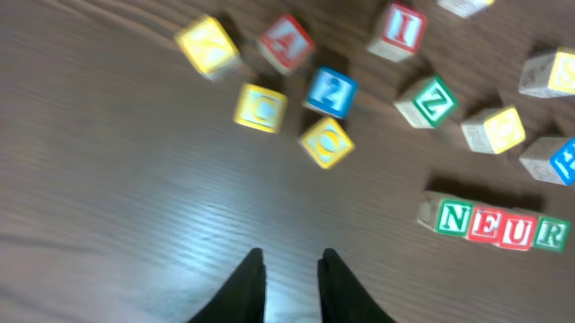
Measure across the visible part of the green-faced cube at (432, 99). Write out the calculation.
Real size ≈ 3.9 cm
Edge pixels: (407, 120), (446, 88)
Size in the image = √((446 - 407)² + (120 - 88)²) = 50 px
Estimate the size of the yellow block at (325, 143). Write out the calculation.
Real size ≈ 3.2 cm
Edge pixels: (310, 156), (343, 130)
Size in the image = √((343 - 310)² + (156 - 130)²) = 42 px
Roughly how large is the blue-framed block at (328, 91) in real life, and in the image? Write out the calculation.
Real size ≈ 3.4 cm
Edge pixels: (311, 85), (352, 100)
Size in the image = √((352 - 311)² + (100 - 85)²) = 44 px
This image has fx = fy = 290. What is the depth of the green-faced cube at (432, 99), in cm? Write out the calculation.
Depth = focal length · real size / size in the image = 290 · 3.9 / 50 = 22.6 cm
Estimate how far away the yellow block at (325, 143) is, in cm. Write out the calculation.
Depth = focal length · real size / size in the image = 290 · 3.2 / 42 = 22.1 cm
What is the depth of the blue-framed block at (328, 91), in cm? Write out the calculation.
Depth = focal length · real size / size in the image = 290 · 3.4 / 44 = 22.4 cm
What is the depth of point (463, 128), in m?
0.262
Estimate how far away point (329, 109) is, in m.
0.220
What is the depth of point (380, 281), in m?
0.275
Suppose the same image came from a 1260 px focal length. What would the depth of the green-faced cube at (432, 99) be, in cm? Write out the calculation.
Depth = focal length · real size / size in the image = 1260 · 3.9 / 50 = 98.3 cm
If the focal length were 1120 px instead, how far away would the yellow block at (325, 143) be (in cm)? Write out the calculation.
Depth = focal length · real size / size in the image = 1120 · 3.2 / 42 = 85.3 cm
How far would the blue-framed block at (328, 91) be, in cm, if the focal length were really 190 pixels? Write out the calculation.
Depth = focal length · real size / size in the image = 190 · 3.4 / 44 = 14.7 cm
